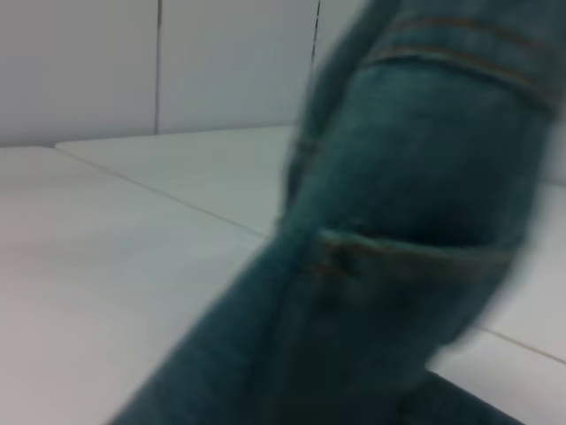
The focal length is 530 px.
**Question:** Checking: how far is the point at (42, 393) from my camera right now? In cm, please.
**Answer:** 26.4 centimetres

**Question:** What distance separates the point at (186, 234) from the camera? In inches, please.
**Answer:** 19.3 inches

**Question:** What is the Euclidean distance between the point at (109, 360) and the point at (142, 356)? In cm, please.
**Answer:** 1.8 centimetres

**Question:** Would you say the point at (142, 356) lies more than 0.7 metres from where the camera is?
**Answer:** no

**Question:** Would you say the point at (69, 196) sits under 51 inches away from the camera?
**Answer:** yes

